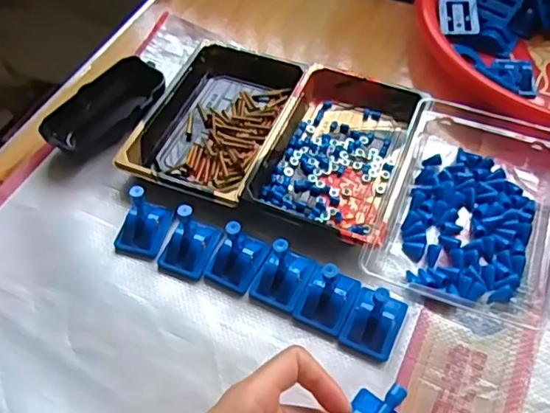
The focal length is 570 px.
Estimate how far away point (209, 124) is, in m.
0.47
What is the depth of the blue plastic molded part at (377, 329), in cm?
36.1
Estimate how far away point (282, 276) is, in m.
0.36
